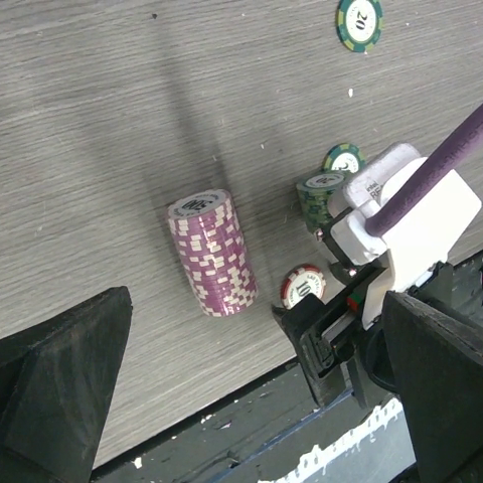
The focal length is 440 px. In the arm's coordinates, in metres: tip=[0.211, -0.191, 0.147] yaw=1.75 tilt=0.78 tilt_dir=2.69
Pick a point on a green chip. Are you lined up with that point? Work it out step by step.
Green chip: pixel (358, 24)
Spot straight below the gripper: (143, 221)
Offset right in the image ≈ 0.153 m
Offset up in the image ≈ 0.123 m
Image right, in the arm's axes = (cos(yaw), sin(yaw)) = (cos(1.75), sin(1.75)) = (-0.178, 0.984)
Image up, in the arm's axes = (-sin(yaw), cos(yaw)) = (-0.984, -0.178)
Move = offset right × image right + offset up × image up = 0.153 × (-0.178, 0.984) + 0.123 × (-0.984, -0.178) = (-0.148, 0.129) m
Target = tip + move = (0.211, -0.191) + (-0.148, 0.129) = (0.063, -0.062) m
Length of the move = √((-0.148)² + 0.129²) = 0.196 m
Lined up (within 0.02 m)? 0.196 ≥ 0.02, so no
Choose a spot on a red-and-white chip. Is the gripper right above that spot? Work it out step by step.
Red-and-white chip: pixel (305, 279)
Spot straight below the gripper: (143, 221)
Offset right in the image ≈ 0.122 m
Offset up in the image ≈ -0.059 m
Image right, in the arm's axes = (cos(yaw), sin(yaw)) = (cos(1.75), sin(1.75)) = (-0.178, 0.984)
Image up, in the arm's axes = (-sin(yaw), cos(yaw)) = (-0.984, -0.178)
Move = offset right × image right + offset up × image up = 0.122 × (-0.178, 0.984) + (-0.059) × (-0.984, -0.178) = (0.036, 0.131) m
Target = tip + move = (0.211, -0.191) + (0.036, 0.131) = (0.247, -0.060) m
Length of the move = √(0.036² + 0.131²) = 0.136 m
Lined up (within 0.02 m)? 0.136 ≥ 0.02, so no
